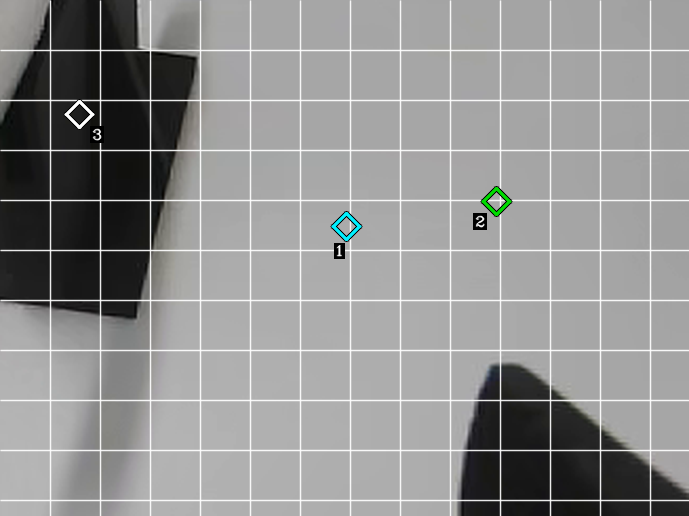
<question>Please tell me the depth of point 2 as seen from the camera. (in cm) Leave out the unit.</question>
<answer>47.1</answer>
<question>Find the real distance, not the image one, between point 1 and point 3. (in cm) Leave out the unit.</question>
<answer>12.9</answer>
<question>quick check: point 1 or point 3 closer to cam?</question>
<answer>point 3</answer>
